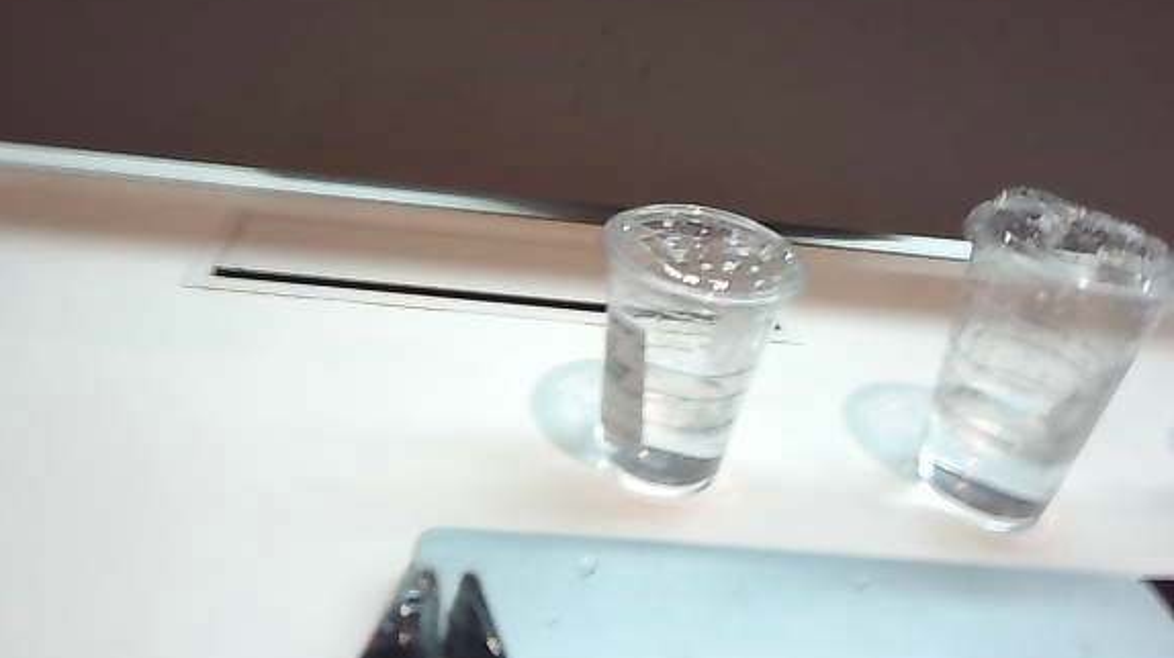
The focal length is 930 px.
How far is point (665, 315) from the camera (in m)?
0.411
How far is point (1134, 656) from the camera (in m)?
0.387
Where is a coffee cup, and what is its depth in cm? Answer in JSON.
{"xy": [694, 346], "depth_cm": 41.7}
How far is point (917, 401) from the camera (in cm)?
57.5
